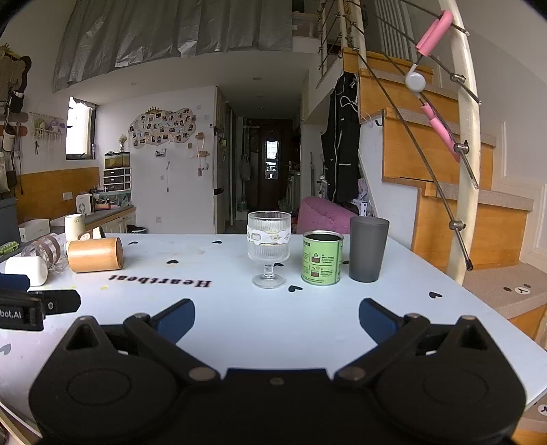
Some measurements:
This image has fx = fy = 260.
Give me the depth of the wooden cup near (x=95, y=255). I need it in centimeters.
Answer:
42.2 cm
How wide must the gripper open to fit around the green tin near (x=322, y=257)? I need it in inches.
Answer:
2.8 in
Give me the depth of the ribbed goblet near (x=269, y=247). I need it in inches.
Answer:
15.9 in
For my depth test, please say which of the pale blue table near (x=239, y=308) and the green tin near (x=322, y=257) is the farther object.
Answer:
the green tin
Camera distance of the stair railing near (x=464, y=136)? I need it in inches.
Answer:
16.3 in
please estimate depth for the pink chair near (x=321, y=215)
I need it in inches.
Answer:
43.9 in
